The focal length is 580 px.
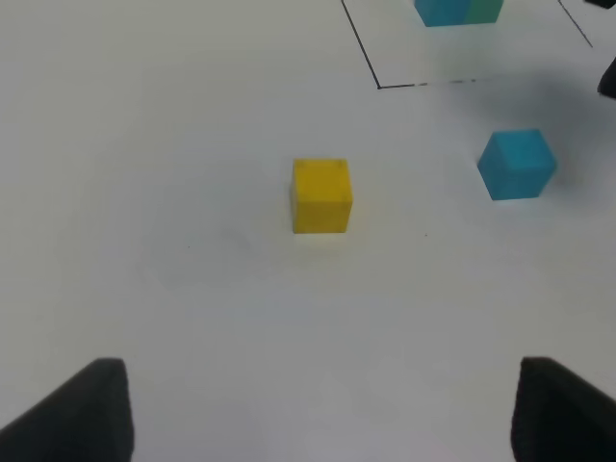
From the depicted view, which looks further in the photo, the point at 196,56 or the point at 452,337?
the point at 196,56

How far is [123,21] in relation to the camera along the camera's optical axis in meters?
0.58

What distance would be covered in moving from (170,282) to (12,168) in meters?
0.17

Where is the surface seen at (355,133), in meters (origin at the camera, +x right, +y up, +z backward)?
(0.037, 0.089, -0.511)

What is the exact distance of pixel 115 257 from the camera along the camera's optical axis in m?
0.42

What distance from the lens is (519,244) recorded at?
45.0 cm

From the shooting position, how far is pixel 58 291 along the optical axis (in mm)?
398

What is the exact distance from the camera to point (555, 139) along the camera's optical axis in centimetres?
52.3

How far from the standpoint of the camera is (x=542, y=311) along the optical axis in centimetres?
41.7

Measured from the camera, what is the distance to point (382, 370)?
0.38 metres

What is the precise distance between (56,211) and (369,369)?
0.843 feet

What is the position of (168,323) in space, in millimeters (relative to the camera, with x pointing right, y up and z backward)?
(-96, -59, -389)

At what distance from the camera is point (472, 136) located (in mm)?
518

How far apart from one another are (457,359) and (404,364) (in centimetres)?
3.6

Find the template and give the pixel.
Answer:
[458,11]

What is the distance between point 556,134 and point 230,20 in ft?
1.09

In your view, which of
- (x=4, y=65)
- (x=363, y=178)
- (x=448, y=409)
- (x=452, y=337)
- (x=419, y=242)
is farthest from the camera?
(x=4, y=65)

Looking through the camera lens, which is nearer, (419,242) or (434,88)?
(419,242)
